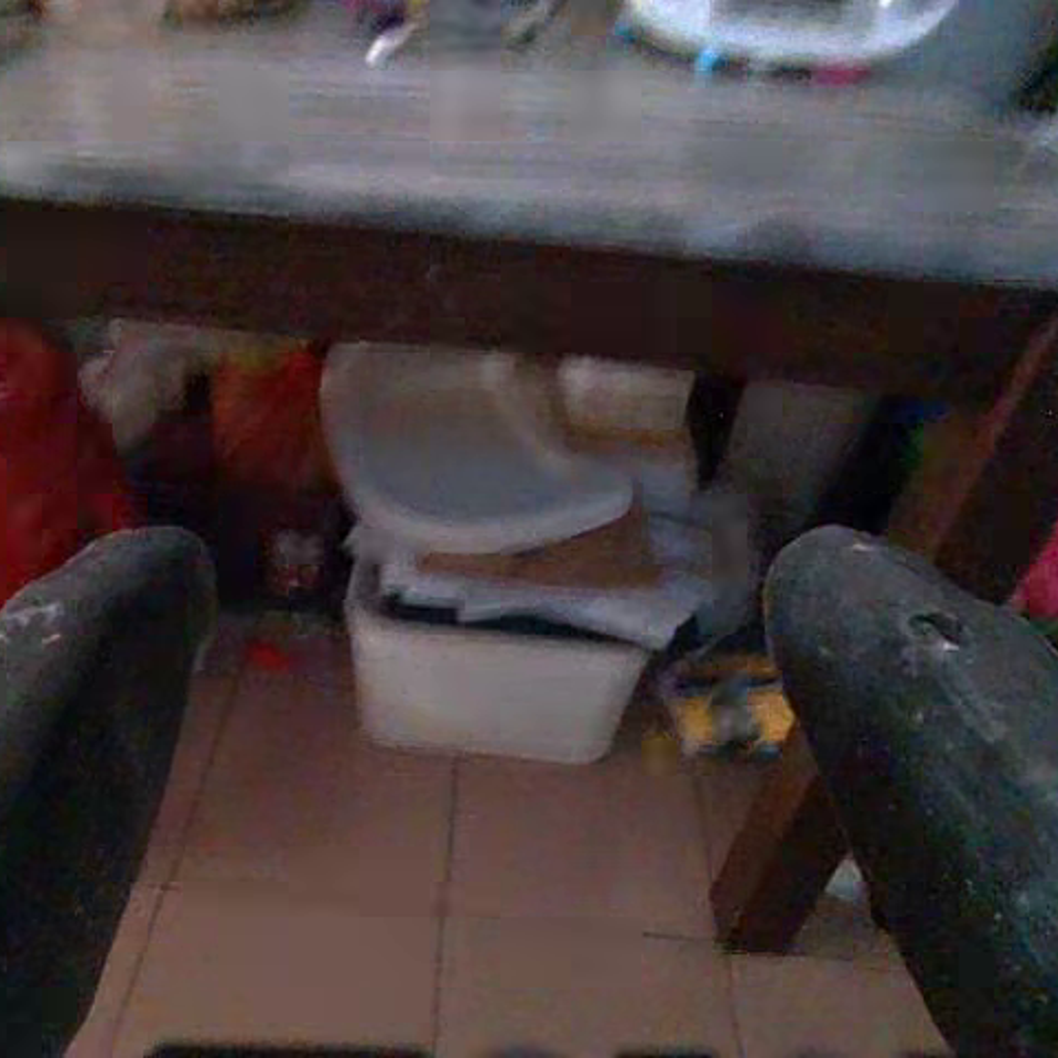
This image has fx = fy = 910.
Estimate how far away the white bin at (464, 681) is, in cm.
95.7
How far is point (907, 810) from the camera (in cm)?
7.2
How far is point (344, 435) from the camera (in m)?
0.953
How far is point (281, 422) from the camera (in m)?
1.007
